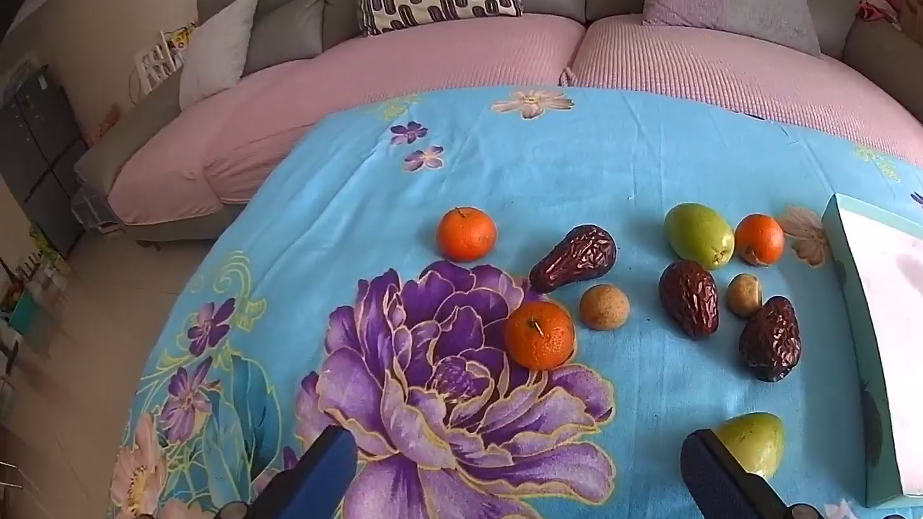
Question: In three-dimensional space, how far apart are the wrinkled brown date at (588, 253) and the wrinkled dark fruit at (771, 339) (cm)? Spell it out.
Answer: Twelve centimetres.

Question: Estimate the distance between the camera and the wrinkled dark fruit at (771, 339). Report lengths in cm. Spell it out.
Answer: Seventeen centimetres.

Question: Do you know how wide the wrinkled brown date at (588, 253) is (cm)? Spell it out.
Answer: Three centimetres.

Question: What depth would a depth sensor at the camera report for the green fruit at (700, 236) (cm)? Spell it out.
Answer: Twenty-two centimetres.

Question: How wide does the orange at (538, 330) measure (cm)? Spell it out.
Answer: Four centimetres.

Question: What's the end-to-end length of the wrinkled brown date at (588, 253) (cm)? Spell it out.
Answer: Five centimetres.

